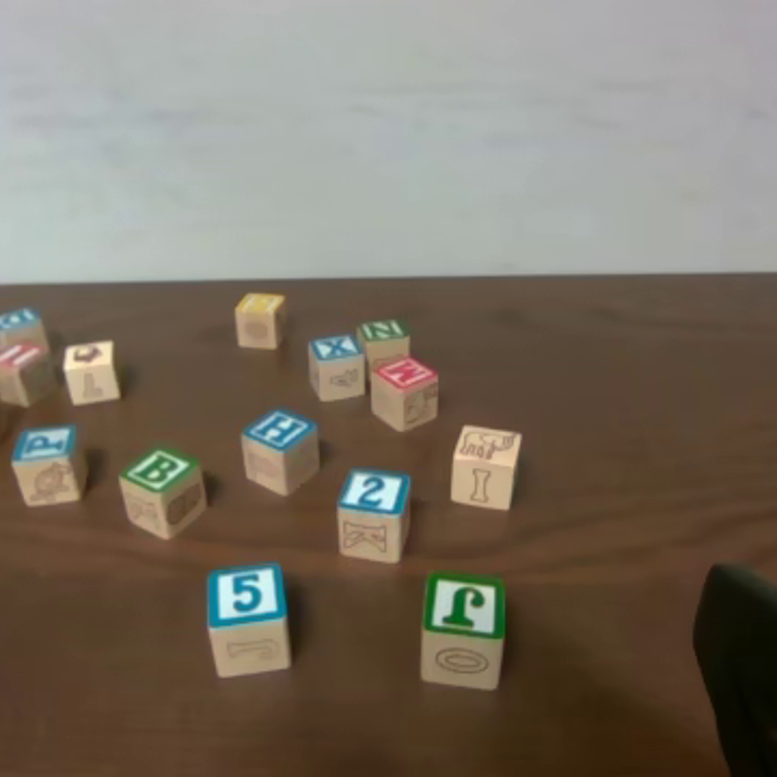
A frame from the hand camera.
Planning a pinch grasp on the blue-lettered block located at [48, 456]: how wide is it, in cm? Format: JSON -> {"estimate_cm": 3.5}
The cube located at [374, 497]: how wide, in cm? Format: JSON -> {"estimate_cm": 3.3}
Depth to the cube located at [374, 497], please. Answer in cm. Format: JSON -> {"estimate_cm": 32.0}
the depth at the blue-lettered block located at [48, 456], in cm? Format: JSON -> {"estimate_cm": 36.0}
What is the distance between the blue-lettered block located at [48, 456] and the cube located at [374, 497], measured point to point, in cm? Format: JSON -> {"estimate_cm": 17.0}
